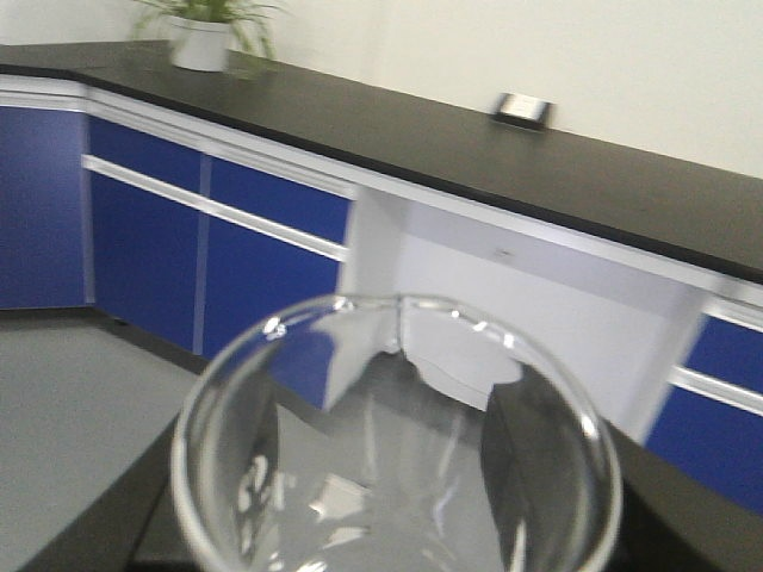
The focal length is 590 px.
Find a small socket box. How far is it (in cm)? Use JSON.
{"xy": [523, 110], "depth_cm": 165.4}
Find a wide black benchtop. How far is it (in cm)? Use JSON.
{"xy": [394, 132], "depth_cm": 137.5}
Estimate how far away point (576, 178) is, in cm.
125.2
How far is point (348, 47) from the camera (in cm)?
189.0
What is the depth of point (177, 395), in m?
1.580
